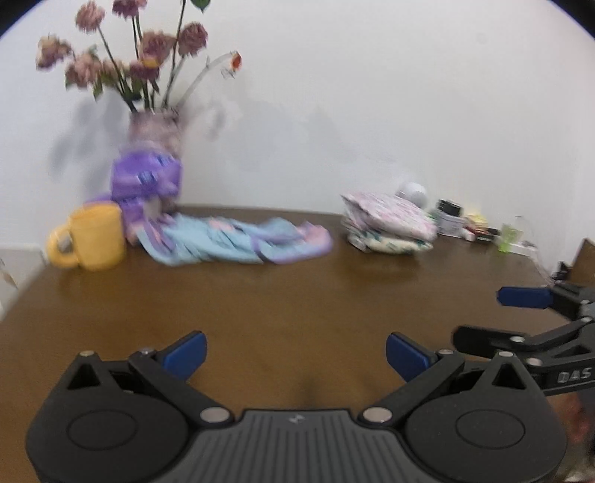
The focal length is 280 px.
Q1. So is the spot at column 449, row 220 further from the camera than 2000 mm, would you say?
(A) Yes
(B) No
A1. (B)

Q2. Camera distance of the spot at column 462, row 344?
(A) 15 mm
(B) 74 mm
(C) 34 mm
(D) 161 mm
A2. (D)

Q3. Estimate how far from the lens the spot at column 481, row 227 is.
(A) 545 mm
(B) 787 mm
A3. (B)

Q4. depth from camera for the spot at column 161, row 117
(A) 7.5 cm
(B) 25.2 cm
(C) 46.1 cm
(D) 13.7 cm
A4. (C)

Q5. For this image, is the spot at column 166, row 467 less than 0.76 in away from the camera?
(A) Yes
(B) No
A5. (B)

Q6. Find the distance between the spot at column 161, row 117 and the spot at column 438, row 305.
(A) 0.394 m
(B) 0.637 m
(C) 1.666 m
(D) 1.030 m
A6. (B)

